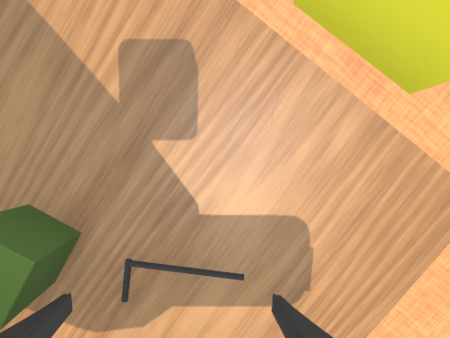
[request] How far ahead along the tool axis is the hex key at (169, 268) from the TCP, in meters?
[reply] About 0.02 meters
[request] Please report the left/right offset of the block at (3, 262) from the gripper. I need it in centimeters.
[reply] Left: 6 centimeters
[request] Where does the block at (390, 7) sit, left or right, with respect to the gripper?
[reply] Right
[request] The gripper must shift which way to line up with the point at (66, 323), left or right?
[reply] Left
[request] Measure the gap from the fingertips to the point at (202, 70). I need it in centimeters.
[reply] About 12 centimeters
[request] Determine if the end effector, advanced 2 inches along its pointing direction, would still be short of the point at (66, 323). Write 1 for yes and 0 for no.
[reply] 0
